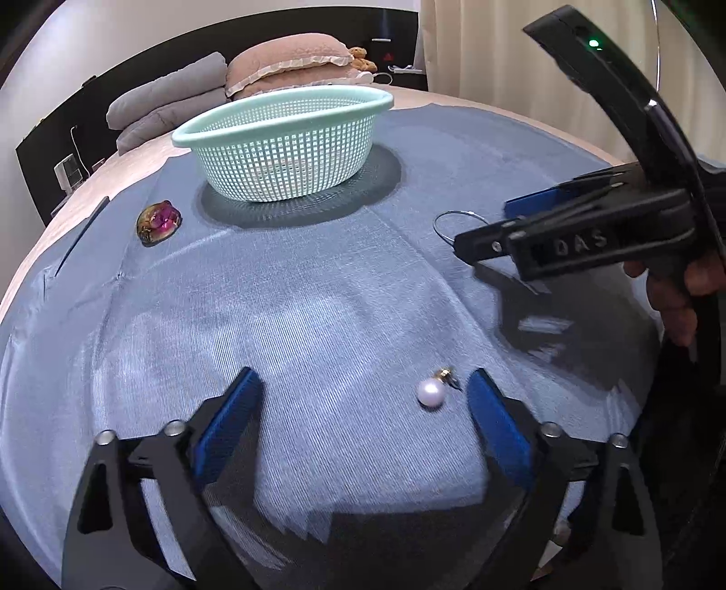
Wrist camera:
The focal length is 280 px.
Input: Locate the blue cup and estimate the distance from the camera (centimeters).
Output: I can't find the blue cup in this picture.
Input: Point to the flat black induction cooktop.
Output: There isn't a flat black induction cooktop in this view.
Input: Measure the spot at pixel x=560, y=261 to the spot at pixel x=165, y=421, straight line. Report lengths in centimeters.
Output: roughly 17.6 cm
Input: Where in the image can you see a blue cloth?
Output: x=318, y=295
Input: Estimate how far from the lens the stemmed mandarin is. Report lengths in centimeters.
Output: No stemmed mandarin in view, so I can't say.
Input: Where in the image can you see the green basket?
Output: x=282, y=150
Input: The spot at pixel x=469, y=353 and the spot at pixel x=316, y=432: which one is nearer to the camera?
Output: The spot at pixel x=316, y=432, I think.
